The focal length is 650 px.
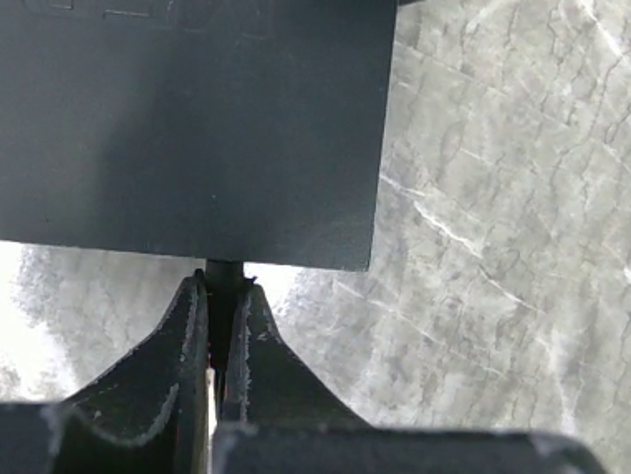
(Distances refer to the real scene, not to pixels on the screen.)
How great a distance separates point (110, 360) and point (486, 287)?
0.368ft

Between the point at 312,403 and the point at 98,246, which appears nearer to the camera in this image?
the point at 312,403

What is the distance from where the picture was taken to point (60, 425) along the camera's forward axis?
3.6 centimetres

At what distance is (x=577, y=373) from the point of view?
21.6 centimetres

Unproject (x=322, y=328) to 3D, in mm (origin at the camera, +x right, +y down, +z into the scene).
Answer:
(2, 27, 190)

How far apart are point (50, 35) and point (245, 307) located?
0.063m

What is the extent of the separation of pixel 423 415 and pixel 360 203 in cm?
10.2

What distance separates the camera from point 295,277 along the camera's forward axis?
184 mm

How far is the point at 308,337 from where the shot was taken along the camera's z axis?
190 mm

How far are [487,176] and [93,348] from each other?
0.122 m

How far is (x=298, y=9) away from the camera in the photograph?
0.390 ft

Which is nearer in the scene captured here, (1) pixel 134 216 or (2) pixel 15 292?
(1) pixel 134 216

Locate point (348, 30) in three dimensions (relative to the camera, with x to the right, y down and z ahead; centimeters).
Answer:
(0.6, -3.9, 12.1)

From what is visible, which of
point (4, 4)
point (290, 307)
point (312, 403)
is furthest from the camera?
point (290, 307)

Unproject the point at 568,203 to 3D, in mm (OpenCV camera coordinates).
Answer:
(75, -10, 200)

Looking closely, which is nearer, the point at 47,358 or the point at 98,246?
the point at 98,246

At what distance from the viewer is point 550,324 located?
0.686ft

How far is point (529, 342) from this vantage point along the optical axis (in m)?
0.209

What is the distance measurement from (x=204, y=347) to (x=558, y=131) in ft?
0.446

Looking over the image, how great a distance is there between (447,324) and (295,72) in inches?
4.19

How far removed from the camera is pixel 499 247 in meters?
0.198

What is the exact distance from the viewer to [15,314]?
16.7 cm

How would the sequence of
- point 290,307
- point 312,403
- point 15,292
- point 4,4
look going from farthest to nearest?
point 290,307 → point 15,292 → point 4,4 → point 312,403
